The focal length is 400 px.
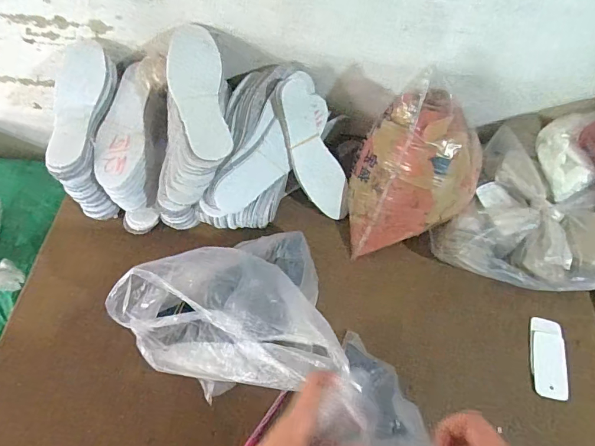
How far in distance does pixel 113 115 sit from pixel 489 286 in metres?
0.75

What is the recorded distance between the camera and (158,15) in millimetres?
697

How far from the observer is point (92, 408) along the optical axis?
2.038ft

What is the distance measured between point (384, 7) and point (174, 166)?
41.9 cm

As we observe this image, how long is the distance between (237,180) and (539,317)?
58.1 cm

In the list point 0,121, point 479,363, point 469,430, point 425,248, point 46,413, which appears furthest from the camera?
point 0,121

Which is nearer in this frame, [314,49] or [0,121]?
[314,49]

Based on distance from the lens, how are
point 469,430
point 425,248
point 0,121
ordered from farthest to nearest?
point 0,121 > point 425,248 > point 469,430

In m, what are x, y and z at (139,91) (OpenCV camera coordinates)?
(-0.288, -0.239, 0.737)

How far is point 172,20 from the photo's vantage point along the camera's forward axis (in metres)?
0.70

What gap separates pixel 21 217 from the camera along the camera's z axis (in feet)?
3.44

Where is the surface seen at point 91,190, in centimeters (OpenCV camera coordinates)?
(-35.7, -5.7, 70.2)

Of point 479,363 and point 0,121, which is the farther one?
point 0,121

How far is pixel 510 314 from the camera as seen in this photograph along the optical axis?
71.4 centimetres

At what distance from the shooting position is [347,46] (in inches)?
27.88

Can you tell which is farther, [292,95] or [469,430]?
[292,95]

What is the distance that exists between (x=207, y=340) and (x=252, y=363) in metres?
0.09

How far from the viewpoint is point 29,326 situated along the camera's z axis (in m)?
0.66

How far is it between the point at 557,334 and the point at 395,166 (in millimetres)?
398

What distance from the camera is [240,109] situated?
73.3 centimetres

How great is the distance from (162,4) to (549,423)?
0.94 metres

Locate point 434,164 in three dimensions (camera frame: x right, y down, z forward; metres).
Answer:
(0.227, -0.097, 0.670)

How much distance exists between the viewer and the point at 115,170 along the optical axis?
67.2 cm
